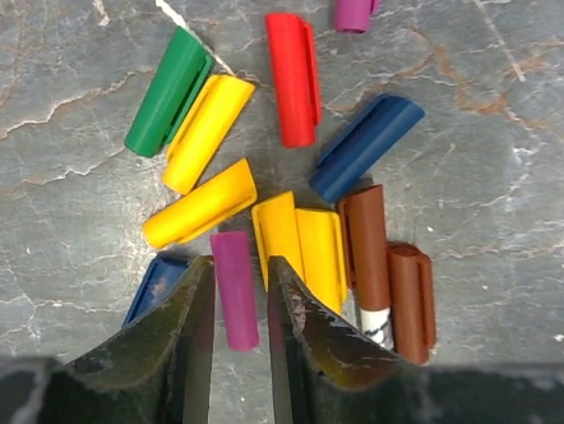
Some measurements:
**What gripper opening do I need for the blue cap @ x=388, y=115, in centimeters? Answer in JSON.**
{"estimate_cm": 1.4}

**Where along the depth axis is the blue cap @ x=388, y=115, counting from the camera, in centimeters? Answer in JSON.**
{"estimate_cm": 15.6}

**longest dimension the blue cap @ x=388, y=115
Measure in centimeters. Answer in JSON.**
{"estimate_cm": 4.0}

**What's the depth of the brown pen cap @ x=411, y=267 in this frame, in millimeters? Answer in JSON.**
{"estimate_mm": 163}

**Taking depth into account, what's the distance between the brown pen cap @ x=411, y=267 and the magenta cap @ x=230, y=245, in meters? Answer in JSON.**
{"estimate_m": 0.060}

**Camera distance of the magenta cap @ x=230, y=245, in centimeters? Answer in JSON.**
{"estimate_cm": 16.3}

